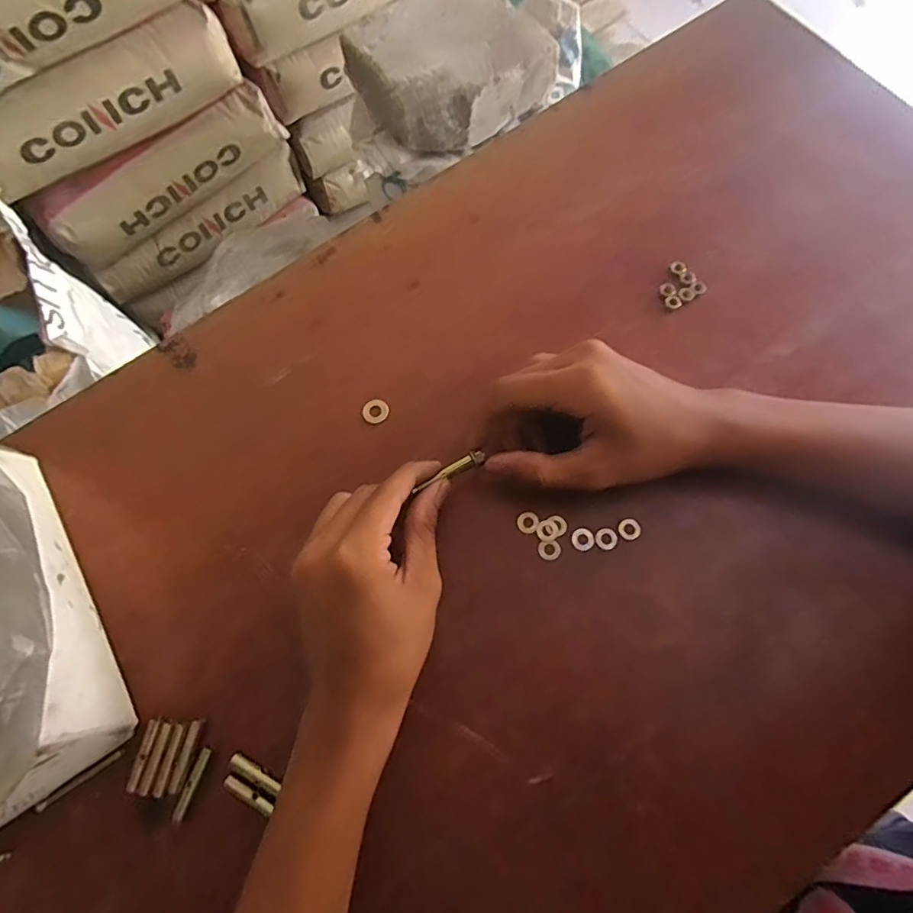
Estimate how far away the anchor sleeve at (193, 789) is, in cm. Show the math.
Endpoints: (209, 747), (174, 823)
Real span: about 4.5 cm
Apparent span = sqrt((209 - 174)^2 + (823 - 747)^2) = 84 px
Focal length: about 530 px
Distance = focal length * real span / apparent span = 530 * 4.5 / 84 = 28.4 cm
